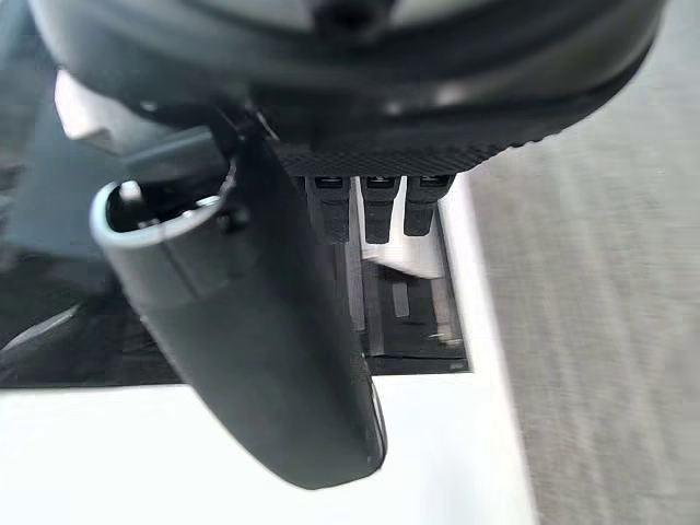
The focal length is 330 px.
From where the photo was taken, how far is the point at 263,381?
0.060m

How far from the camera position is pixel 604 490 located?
1.599ft

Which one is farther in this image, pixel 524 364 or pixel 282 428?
pixel 524 364

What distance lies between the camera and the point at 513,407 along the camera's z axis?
581 millimetres

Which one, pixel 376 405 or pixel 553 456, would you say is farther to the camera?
pixel 553 456

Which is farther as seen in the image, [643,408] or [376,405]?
[643,408]

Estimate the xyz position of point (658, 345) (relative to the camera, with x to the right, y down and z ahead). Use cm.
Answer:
(44.0, 10.8, 47.5)

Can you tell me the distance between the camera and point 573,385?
0.541 m

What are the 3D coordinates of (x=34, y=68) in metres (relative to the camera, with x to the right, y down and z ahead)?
(-0.213, -0.135, 0.214)

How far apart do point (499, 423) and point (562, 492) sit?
144 mm

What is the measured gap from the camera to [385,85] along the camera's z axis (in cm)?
4.7

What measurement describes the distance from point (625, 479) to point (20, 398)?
68.7 centimetres

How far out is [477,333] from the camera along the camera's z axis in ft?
1.881

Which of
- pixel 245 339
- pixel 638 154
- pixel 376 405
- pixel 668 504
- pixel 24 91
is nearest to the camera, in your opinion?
pixel 245 339

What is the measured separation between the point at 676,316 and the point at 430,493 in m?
0.426

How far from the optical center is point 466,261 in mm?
623

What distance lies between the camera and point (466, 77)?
46mm

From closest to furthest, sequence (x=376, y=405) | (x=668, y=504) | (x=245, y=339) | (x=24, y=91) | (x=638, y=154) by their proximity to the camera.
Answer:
(x=245, y=339)
(x=376, y=405)
(x=24, y=91)
(x=668, y=504)
(x=638, y=154)

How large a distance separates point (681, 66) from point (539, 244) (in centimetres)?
35.1

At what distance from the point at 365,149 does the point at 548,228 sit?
66.2 centimetres

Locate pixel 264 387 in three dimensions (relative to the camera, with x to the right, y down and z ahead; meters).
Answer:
(-0.017, 0.022, 0.061)

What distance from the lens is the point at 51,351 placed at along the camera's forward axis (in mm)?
196

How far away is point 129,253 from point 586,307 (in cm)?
65.3
